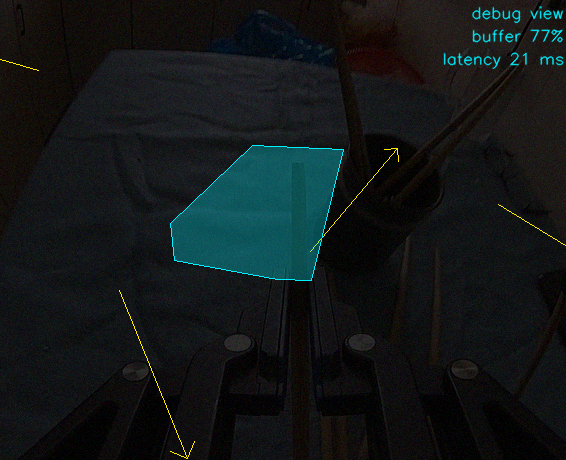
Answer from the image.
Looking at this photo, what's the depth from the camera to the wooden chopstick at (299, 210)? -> The distance between the camera and the wooden chopstick at (299, 210) comes out to 14.0 centimetres.
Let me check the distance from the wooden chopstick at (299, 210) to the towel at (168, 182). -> From the wooden chopstick at (299, 210) to the towel at (168, 182) it is 20.9 centimetres.
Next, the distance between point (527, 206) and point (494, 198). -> The distance separating point (527, 206) and point (494, 198) is roughly 6.4 centimetres.
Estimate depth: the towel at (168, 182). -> In this image, the depth of the towel at (168, 182) is roughly 30.8 centimetres.
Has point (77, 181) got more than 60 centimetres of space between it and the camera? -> no
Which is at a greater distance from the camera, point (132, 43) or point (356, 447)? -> Comparing how far point (132, 43) and point (356, 447) are from the camera, the farther is point (132, 43).
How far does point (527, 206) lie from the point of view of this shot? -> The camera sees point (527, 206) at a depth of 39.1 centimetres.
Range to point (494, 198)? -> Along the camera's viewing axis, point (494, 198) is 39.6 centimetres out.
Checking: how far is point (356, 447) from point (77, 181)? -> Measured in 3D, the distance from point (356, 447) to point (77, 181) is 33.7 centimetres.
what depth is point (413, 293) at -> Point (413, 293) sits 28.7 centimetres from the camera.
